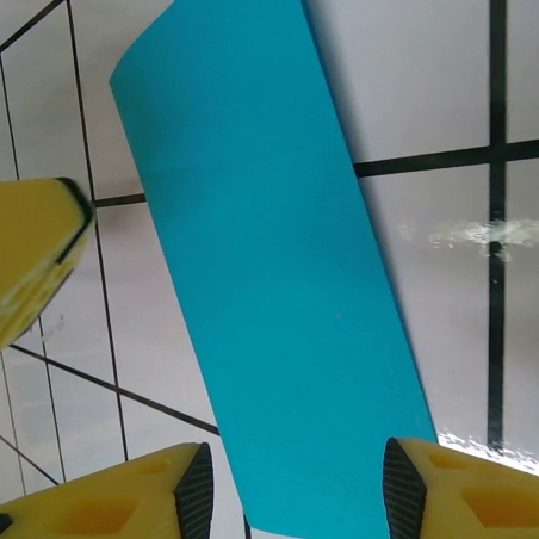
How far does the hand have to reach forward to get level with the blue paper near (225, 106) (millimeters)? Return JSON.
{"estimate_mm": 105}

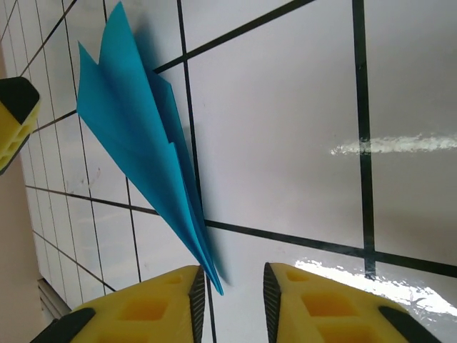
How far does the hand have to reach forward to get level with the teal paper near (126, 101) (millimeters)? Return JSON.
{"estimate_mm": 132}

